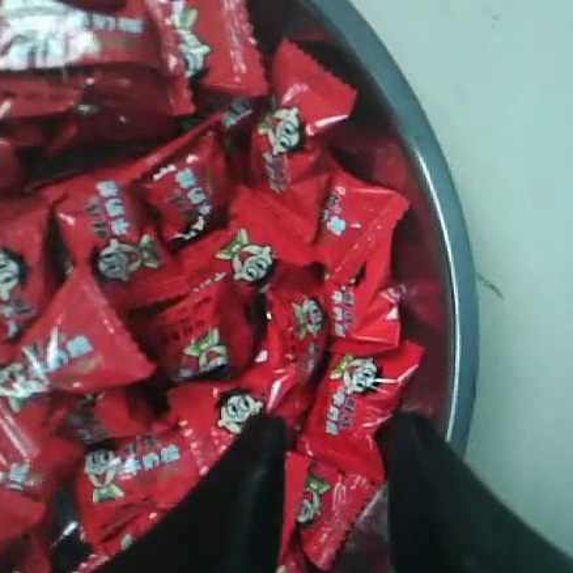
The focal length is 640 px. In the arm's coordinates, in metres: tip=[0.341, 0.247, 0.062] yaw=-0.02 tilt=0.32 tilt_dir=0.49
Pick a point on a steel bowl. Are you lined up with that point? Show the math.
Steel bowl: at (390, 149)
Where the gripper would land: (276, 357)
Gap right in the image ≈ 0.029 m
Gap up in the image ≈ 0.057 m
Image right, in the arm's axes = (cos(yaw), sin(yaw)) = (cos(-0.02), sin(-0.02)) = (1.000, -0.020)
Image up, in the arm's axes = (-sin(yaw), cos(yaw)) = (0.020, 1.000)
Move = gap right × image right + gap up × image up = 0.029 × (1.000, -0.020) + 0.057 × (0.020, 1.000) = (0.030, 0.056) m
Target = tip + move = (0.341, 0.247) + (0.030, 0.056) = (0.371, 0.303) m
Distance to move = √(0.030² + 0.056²) = 0.064 m
Lined up (within 0.02 m)? 0.064 ≥ 0.02, so no
